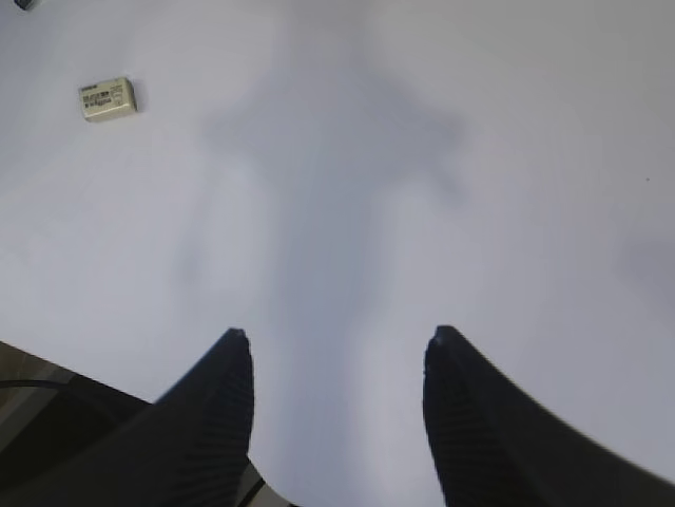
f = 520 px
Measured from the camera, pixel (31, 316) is 354 millimetres away.
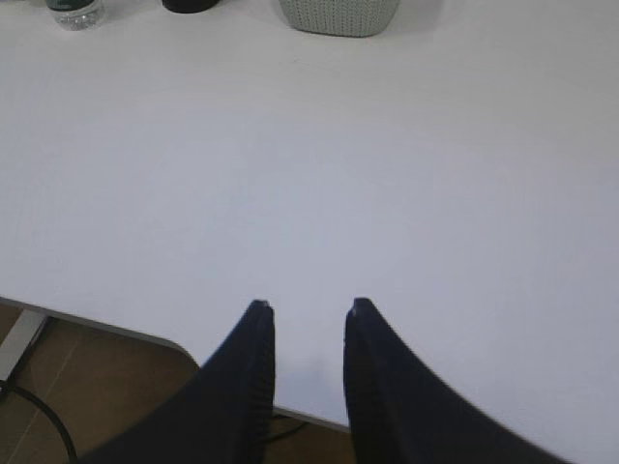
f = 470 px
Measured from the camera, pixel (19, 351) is 1100 millimetres away.
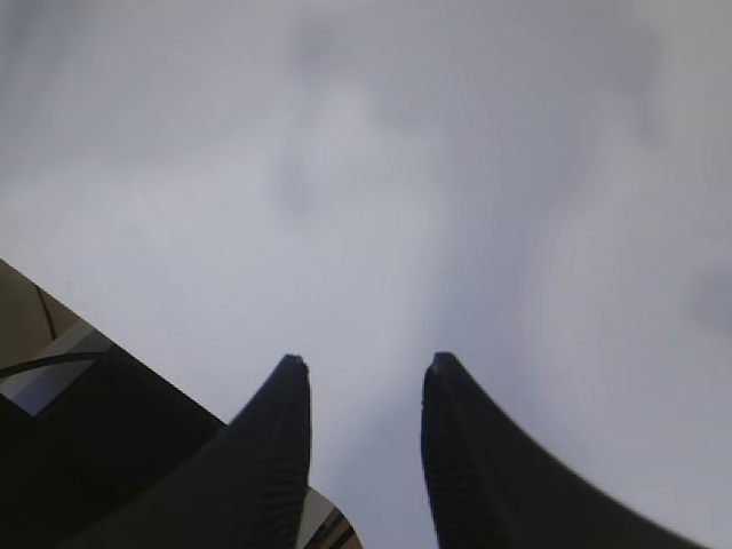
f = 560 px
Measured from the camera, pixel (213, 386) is 314 millimetres away.
